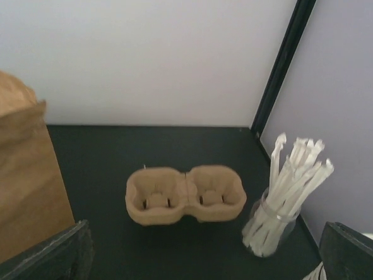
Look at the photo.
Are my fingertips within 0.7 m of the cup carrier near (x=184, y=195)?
yep
